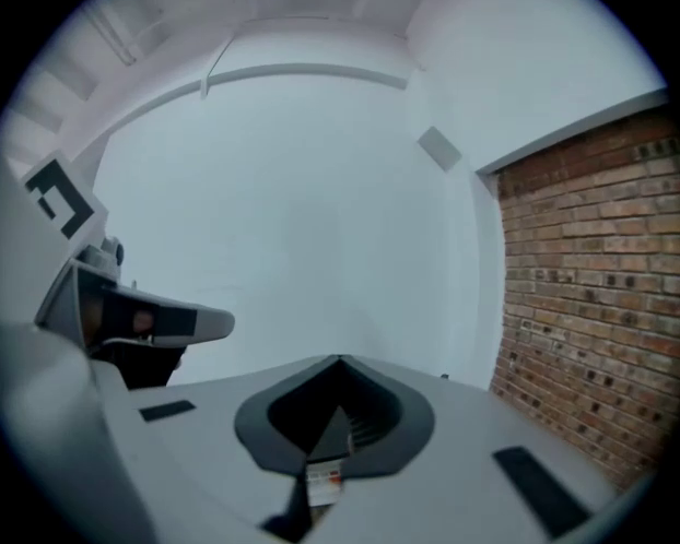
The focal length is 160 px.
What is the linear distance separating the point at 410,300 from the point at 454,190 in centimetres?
62.2

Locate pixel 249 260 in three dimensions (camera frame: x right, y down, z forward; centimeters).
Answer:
(-35.9, -4.6, 61.6)

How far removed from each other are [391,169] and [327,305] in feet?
2.305

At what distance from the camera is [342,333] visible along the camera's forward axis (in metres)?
0.688

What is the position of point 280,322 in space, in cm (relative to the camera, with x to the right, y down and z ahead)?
(-24.4, 20.7, 64.2)

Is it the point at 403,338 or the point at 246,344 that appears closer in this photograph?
the point at 246,344

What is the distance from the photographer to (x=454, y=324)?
75.1cm

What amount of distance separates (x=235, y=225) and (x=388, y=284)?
2.286 ft

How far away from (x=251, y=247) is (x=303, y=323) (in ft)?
1.222

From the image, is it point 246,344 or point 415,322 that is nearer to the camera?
point 246,344

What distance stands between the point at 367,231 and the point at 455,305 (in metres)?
0.600

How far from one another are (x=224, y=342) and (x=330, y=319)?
471mm

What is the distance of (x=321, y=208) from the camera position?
659 mm

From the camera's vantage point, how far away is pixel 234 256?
1.981 feet

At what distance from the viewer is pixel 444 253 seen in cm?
77.0

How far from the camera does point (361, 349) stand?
0.704 metres

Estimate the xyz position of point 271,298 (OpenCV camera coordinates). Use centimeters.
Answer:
(-27.4, 10.7, 63.4)

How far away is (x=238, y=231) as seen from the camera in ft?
1.981

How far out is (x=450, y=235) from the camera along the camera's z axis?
2.501 feet

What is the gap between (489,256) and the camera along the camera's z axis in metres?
0.622
